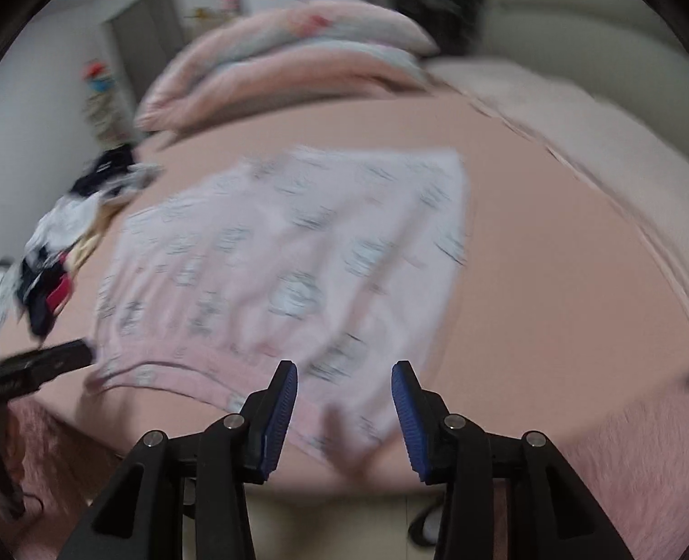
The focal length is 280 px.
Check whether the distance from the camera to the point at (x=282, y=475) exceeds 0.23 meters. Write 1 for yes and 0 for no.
0
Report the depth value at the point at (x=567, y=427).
Close to 0.098 meters.
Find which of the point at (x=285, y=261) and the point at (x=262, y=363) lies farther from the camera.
The point at (x=285, y=261) is deeper.
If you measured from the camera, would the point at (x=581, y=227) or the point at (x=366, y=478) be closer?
The point at (x=366, y=478).
